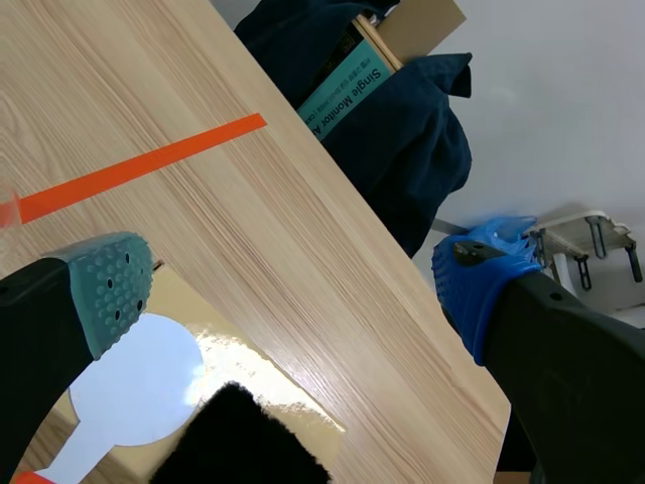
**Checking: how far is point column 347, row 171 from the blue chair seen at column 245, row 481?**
not found

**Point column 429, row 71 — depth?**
54.7 centimetres

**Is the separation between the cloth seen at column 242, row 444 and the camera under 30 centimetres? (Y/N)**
Y

